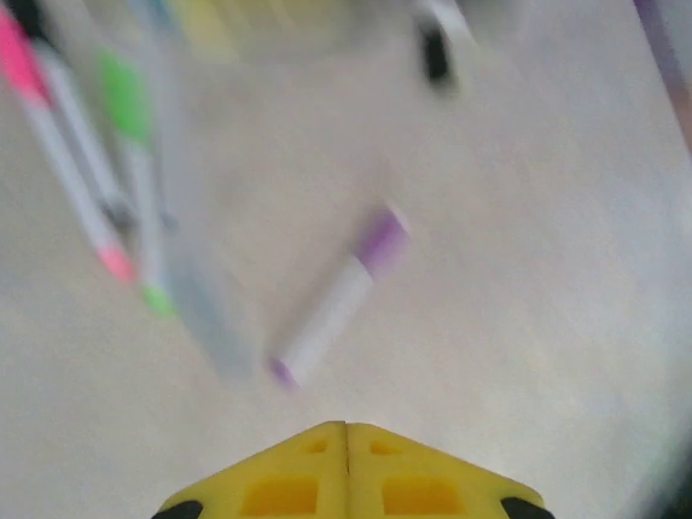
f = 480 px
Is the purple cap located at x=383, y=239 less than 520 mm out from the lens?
Yep.

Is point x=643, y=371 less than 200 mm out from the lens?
Nope.

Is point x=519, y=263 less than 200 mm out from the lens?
Nope.

